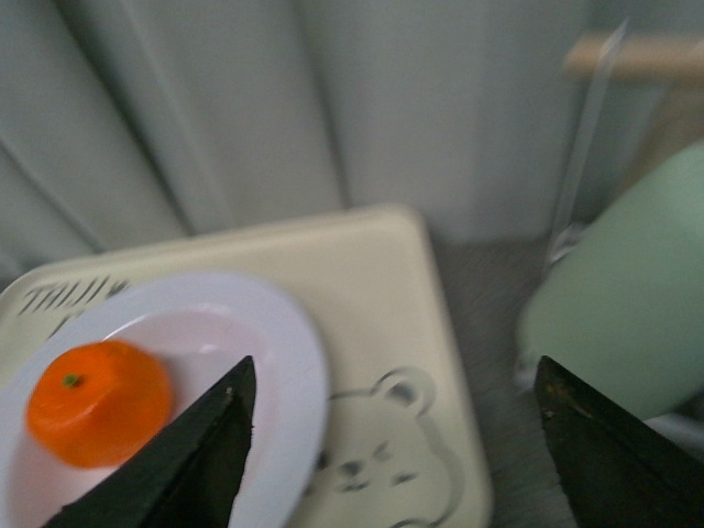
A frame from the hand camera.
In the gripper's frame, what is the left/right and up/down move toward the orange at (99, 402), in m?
Left: 0.144 meters and down: 0.109 meters
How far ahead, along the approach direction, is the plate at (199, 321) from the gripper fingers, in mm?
Approx. 187 millimeters
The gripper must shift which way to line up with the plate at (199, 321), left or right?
Left
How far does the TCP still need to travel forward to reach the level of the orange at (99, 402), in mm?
Approx. 90 millimeters
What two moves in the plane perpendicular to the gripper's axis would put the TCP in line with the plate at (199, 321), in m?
Left: 0.123 meters and down: 0.128 meters
